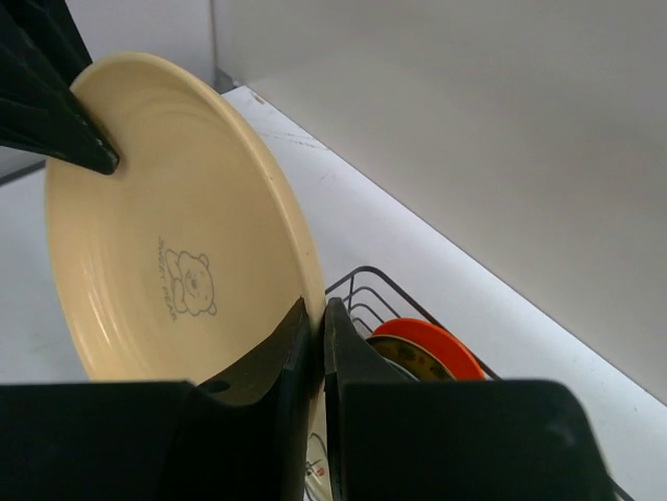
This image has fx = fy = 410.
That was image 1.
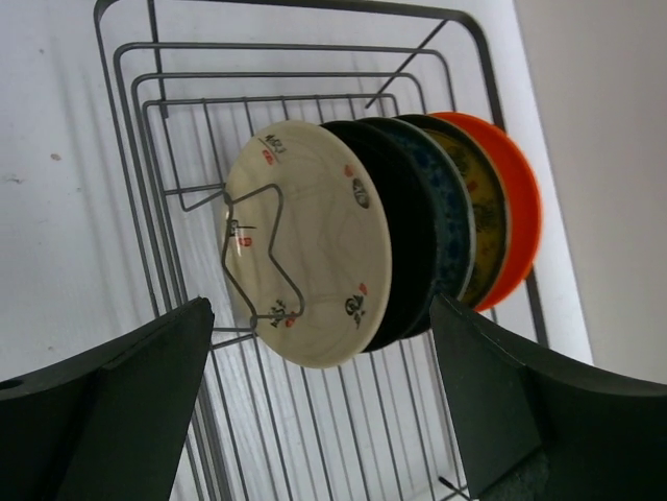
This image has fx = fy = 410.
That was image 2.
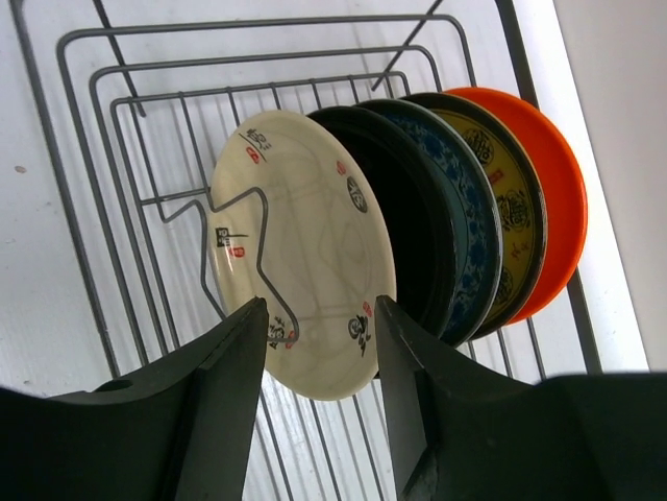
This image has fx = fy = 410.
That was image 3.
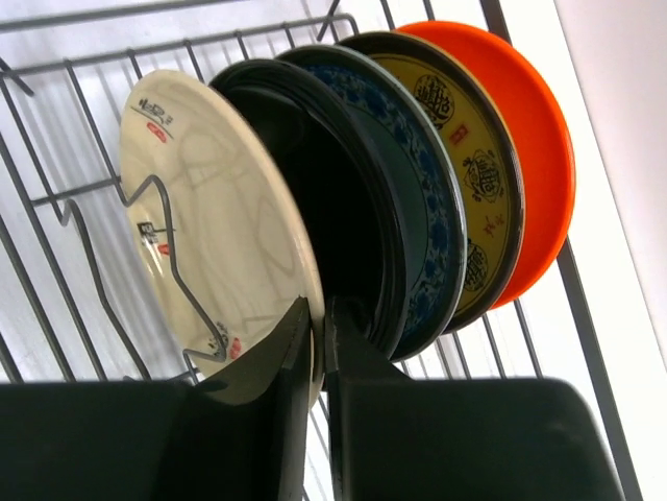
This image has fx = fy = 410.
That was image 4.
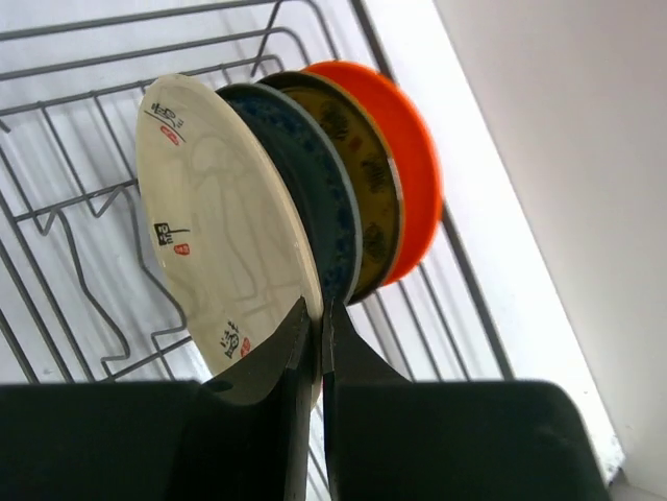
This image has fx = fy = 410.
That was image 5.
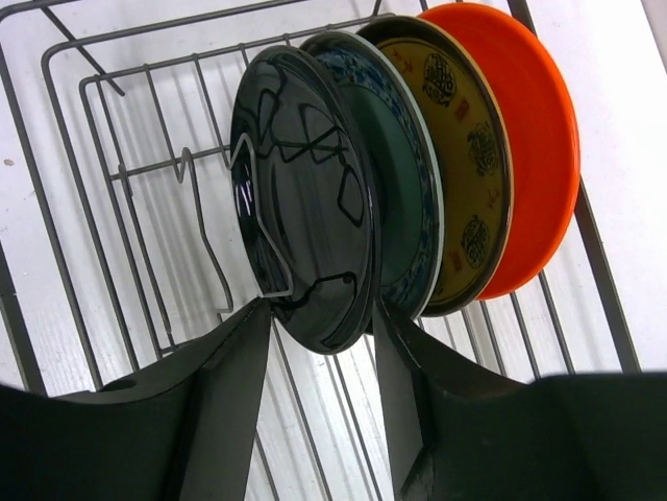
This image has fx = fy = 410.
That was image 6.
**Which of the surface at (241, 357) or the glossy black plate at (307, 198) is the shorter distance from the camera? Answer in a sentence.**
The nearer one is the surface at (241, 357).

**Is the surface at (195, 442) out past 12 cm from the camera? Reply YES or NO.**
NO

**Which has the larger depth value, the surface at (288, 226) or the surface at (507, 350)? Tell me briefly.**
Farther: the surface at (507, 350)

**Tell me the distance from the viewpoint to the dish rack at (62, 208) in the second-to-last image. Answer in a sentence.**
That's 26.8 cm.

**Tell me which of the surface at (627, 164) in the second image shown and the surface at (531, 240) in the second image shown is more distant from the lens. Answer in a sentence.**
The surface at (627, 164) in the second image shown is more distant.

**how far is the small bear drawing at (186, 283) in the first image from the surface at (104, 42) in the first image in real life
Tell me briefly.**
Approximately 68.5 cm.

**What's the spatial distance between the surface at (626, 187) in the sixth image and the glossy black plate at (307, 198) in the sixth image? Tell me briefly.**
Roughly 28.1 cm in a straight line.

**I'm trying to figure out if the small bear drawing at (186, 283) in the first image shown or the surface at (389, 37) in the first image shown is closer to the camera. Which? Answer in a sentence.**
The small bear drawing at (186, 283) in the first image shown is in front.

